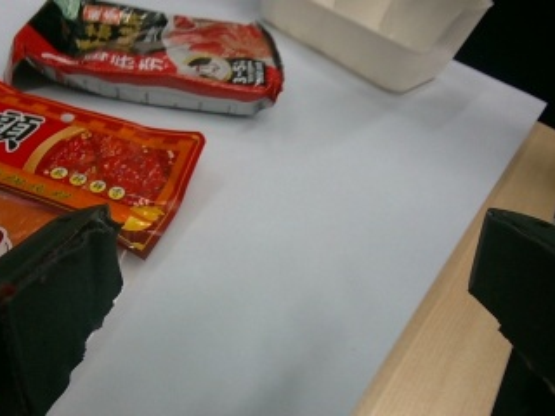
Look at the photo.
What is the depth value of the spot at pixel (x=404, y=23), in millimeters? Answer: 479 mm
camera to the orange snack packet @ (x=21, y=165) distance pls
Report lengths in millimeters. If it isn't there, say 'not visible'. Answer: 198 mm
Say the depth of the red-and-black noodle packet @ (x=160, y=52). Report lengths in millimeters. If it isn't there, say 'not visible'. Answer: 288 mm
